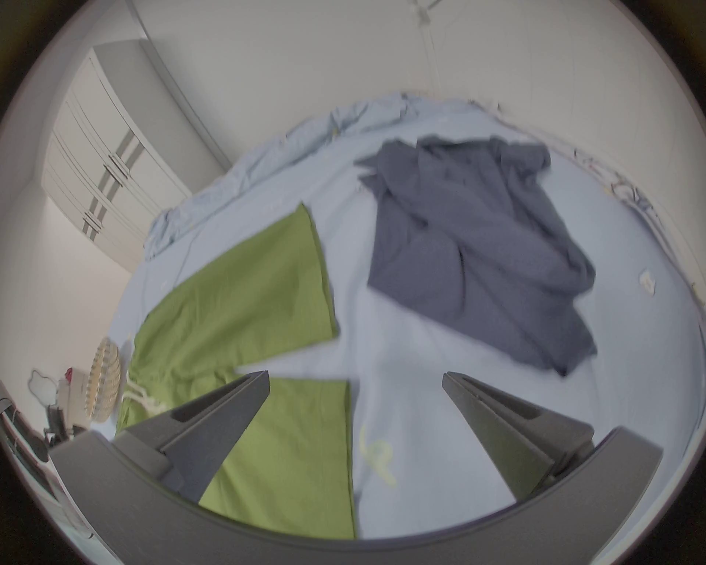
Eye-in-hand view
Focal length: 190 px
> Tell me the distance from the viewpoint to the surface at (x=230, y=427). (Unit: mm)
56 millimetres
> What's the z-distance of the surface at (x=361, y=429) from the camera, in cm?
12.3 centimetres
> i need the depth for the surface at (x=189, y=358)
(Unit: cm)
18.0 centimetres
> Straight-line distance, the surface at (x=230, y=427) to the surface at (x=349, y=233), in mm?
232 millimetres
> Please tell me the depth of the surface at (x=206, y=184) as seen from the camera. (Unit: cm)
106.5 centimetres
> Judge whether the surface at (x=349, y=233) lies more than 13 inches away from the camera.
no
